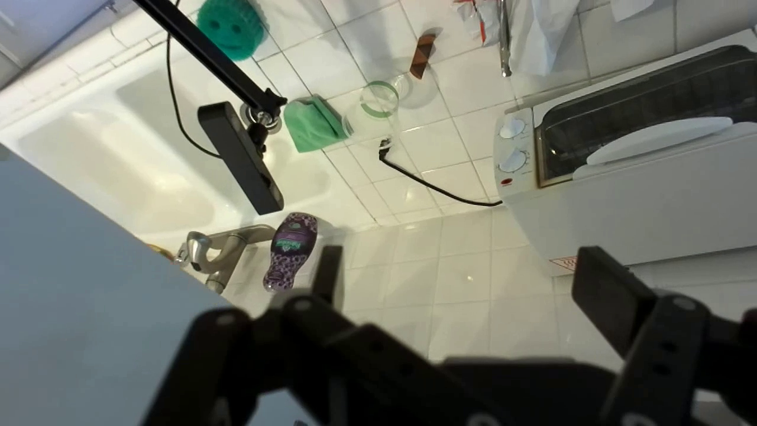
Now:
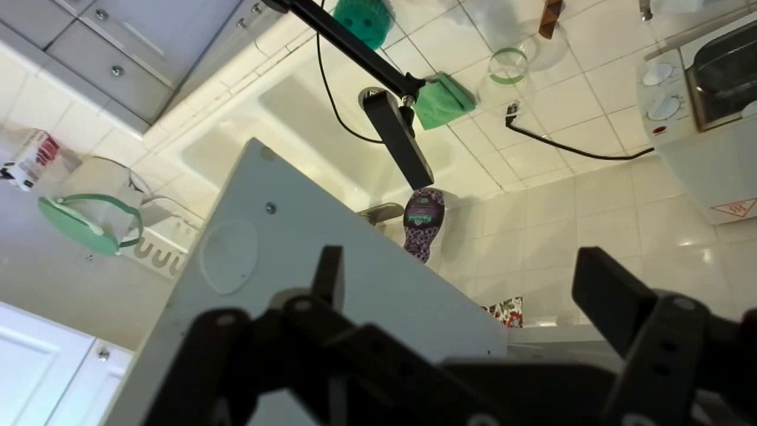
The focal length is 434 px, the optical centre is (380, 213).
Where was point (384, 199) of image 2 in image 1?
[255, 220]
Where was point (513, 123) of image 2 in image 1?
[386, 157]
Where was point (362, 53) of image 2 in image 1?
[217, 61]
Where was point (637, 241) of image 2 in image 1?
[489, 285]
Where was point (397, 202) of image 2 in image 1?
[269, 224]
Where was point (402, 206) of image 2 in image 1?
[274, 229]
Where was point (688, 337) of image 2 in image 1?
on the gripper
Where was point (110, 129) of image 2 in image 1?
out of view
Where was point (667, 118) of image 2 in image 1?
[514, 171]
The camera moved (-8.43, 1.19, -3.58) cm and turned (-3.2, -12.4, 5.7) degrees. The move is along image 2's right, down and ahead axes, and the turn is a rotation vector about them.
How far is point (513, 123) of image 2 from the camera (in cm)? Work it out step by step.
In image 1: (386, 157)
Lens distortion: small
Without the rotation = (386, 157) rotated by (3.2, 12.4, -5.7) degrees = (475, 125)
Shift in x = 475 − 513 = -38 px
Pixels from centre = 475 − 380 = 95 px
Depth = (focal length × move right − pixels from centre × move ahead) / shift = (434 × (-8.43) − 95 × (-3.58)) / (-38) = (-3658.62 − (-340.1)) / (-38) = -3318.52 / (-38) = 87.3 cm
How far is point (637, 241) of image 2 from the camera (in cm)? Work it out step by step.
In image 1: (489, 285)
Lens distortion: small
Without the rotation = (489, 285) rotated by (3.2, 12.4, -5.7) degrees = (601, 248)
Shift in x = 601 − 637 = -36 px
Pixels from centre = 601 − 380 = 221 px
Depth = (focal length × move right − pixels from centre × move ahead) / shift = (434 × (-8.43) − 221 × (-3.58)) / (-36) = (-3658.62 − (-791.18)) / (-36) = -2867.44 / (-36) = 79.7 cm
